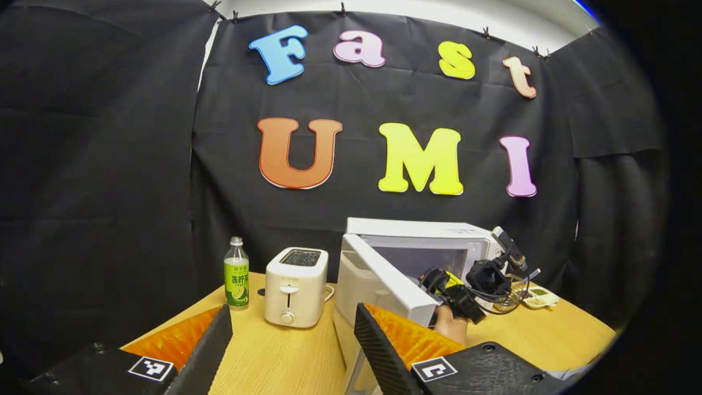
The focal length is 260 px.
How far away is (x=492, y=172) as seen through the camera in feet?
3.085

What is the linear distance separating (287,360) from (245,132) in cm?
84.5

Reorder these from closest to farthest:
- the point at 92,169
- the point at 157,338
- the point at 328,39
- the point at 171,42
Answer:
the point at 157,338
the point at 92,169
the point at 171,42
the point at 328,39

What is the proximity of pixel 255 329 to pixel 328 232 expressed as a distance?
0.487 m

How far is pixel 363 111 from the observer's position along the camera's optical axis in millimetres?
922

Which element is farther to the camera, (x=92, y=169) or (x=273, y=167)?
(x=273, y=167)

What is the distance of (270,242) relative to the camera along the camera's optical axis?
0.837m

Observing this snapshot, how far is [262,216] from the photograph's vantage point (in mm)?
837

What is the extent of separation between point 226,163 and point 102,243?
55.0cm

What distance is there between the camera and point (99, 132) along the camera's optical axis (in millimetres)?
414

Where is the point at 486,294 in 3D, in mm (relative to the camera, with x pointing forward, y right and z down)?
(343, 234, 175)

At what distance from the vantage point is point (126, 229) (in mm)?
527

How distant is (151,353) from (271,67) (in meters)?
1.107

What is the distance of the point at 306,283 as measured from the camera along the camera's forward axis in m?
0.456

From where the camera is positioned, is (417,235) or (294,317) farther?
(417,235)

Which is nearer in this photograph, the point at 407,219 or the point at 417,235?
the point at 417,235

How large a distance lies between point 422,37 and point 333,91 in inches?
22.97

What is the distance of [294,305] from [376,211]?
527mm

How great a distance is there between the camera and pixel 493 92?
3.100 ft

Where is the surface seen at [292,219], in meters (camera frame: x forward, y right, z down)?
(0.851, -0.202, 0.086)

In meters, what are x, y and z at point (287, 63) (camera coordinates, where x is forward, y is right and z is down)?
(0.891, -0.239, -0.643)

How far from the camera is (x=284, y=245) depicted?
84.0cm

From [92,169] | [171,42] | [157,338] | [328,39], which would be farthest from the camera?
[328,39]
